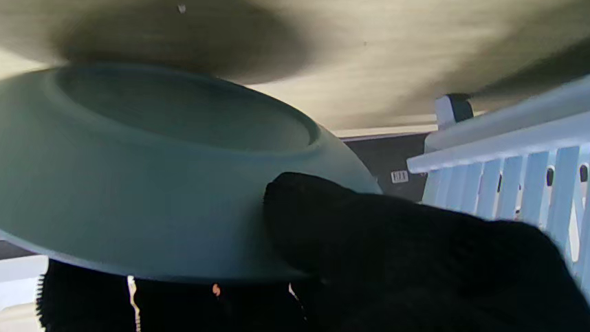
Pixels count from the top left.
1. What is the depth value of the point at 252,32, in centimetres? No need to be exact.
Approximately 18 centimetres.
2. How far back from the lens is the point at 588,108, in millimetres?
Approximately 197 millimetres.
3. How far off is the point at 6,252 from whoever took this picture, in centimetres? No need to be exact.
Approximately 45 centimetres.
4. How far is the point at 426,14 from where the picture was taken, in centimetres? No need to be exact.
Approximately 19 centimetres.
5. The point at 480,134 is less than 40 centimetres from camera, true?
Yes.
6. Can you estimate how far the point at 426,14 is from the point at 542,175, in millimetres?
Approximately 126 millimetres.
